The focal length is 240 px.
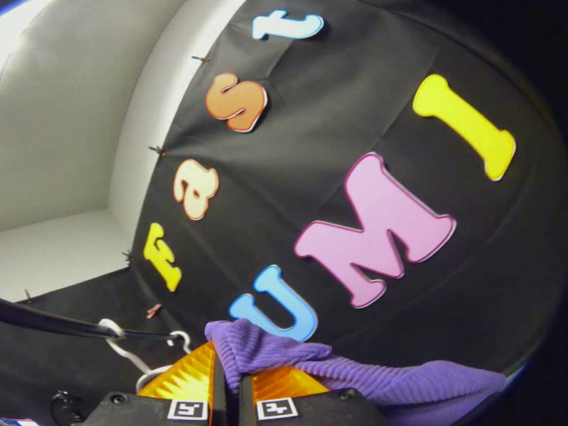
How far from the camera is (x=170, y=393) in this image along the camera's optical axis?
2.21 inches

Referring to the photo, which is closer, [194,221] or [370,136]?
[370,136]

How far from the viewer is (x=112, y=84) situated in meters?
1.292

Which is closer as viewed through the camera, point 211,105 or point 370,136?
point 370,136

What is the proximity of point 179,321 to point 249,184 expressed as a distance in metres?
0.839

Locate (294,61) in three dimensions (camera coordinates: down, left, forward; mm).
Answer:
(-468, -63, 513)

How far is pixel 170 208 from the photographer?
86.5 centimetres

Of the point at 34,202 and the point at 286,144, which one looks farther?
the point at 34,202

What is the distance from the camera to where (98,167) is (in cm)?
174.6

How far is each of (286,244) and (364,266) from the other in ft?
0.703

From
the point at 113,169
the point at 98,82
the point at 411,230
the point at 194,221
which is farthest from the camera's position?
the point at 113,169

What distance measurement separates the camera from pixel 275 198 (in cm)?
60.8

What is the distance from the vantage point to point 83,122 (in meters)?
1.303

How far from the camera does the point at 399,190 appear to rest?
44.1cm

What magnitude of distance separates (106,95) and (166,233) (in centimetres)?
166.1

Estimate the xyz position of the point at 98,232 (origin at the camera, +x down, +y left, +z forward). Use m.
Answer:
(0.196, 1.842, 1.794)

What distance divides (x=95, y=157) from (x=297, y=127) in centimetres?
215.4

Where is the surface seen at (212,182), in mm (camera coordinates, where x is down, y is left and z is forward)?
(-114, 227, 722)

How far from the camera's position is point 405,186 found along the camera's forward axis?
438 mm

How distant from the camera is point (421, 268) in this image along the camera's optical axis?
43.6cm

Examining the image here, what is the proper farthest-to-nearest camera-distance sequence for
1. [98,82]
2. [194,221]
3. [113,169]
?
[113,169] > [98,82] > [194,221]

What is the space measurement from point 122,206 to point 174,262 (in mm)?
1494

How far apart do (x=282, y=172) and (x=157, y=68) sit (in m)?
1.700
